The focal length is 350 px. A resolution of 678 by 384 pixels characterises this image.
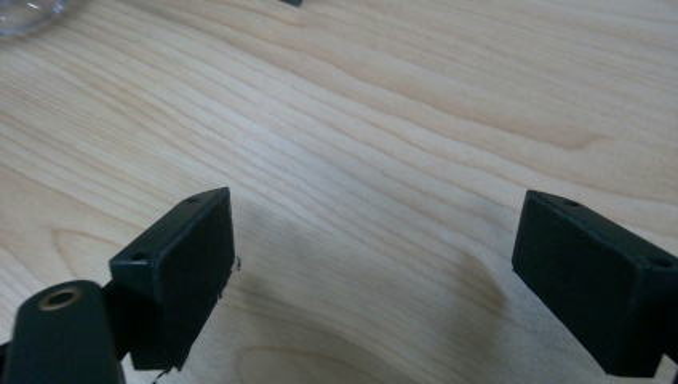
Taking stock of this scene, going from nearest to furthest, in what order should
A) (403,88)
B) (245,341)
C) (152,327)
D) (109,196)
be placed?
1. (152,327)
2. (245,341)
3. (109,196)
4. (403,88)

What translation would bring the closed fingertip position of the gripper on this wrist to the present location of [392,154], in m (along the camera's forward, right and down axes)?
(0.018, 0.011, -0.020)

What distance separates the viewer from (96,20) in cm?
16.8

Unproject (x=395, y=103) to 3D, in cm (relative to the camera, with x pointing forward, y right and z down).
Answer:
(14.1, 2.3, -3.6)

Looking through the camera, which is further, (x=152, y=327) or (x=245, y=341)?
(x=245, y=341)

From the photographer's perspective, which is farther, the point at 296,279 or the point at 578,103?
the point at 578,103

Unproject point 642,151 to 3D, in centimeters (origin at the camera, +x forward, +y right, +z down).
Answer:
(13.0, 11.4, -1.5)

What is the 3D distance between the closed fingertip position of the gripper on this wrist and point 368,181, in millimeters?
16

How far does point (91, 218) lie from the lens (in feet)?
0.389

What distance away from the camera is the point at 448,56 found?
15.4cm

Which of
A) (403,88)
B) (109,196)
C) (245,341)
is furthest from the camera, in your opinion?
(403,88)

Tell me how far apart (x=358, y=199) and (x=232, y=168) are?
1.87 inches

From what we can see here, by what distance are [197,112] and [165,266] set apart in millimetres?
93

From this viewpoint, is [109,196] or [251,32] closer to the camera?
[109,196]

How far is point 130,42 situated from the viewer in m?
0.160

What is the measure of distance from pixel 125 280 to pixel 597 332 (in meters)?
0.090

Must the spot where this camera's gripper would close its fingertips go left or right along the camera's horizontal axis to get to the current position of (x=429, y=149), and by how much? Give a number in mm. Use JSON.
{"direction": "right", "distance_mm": 25}

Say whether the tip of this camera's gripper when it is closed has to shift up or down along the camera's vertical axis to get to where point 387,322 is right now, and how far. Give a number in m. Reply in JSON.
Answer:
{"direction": "down", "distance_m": 0.032}

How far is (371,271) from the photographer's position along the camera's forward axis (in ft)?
0.360

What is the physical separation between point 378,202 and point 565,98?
93 mm

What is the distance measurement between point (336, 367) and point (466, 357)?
0.121 feet

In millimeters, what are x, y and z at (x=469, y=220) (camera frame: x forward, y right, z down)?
(117, 44, 10)

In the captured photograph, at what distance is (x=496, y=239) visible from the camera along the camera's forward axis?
0.374 feet

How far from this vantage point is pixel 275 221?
0.386 ft

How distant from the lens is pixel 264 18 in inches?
6.57

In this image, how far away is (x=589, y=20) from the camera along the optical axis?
165mm

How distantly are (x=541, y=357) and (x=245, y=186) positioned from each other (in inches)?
4.19
